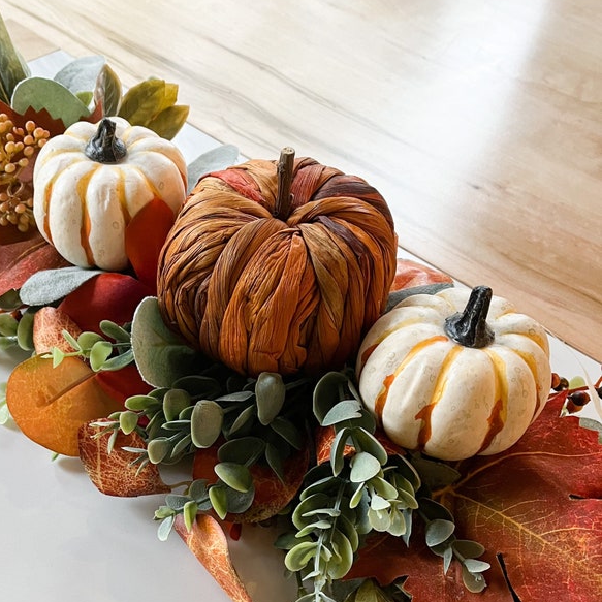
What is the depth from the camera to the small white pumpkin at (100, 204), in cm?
59.5
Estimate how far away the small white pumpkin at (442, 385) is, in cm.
50.0
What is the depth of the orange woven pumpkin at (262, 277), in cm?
52.4
